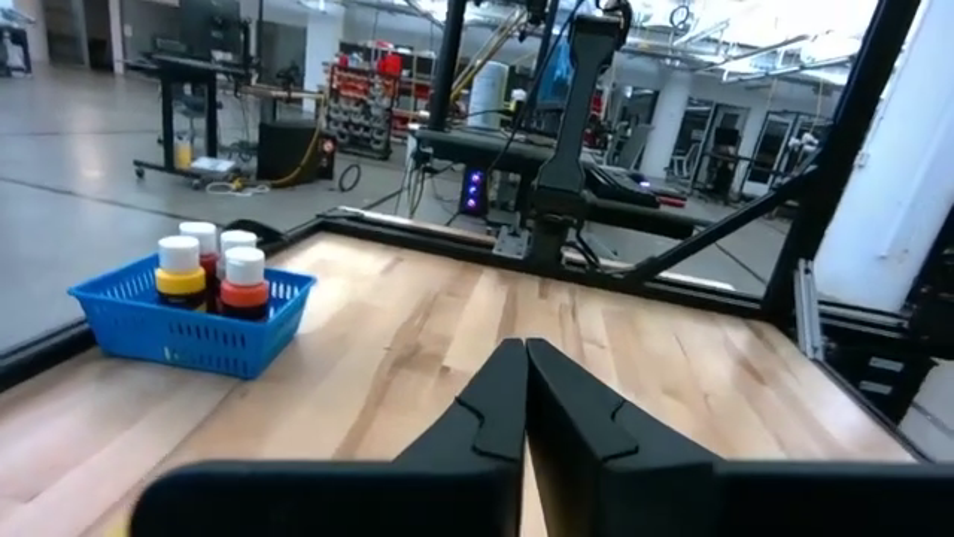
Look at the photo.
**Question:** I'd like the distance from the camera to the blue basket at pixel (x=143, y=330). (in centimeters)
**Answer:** Maybe 36.5 centimeters.

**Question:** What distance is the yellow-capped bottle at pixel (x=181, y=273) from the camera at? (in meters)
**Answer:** The camera is 0.366 meters from the yellow-capped bottle at pixel (x=181, y=273).

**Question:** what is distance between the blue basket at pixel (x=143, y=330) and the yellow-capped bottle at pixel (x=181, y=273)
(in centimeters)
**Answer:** I get 5.2 centimeters.

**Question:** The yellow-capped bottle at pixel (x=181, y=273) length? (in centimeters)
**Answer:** That's around 5.5 centimeters.

